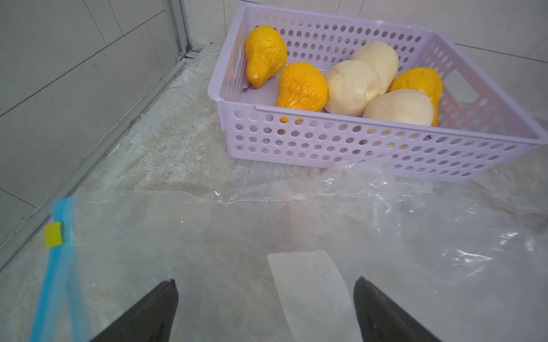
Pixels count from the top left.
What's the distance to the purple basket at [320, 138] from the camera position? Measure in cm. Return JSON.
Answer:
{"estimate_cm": 20.8}
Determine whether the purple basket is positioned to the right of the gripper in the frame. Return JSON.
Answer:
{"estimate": true}
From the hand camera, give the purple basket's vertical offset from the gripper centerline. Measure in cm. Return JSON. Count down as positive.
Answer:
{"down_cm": -3.0}
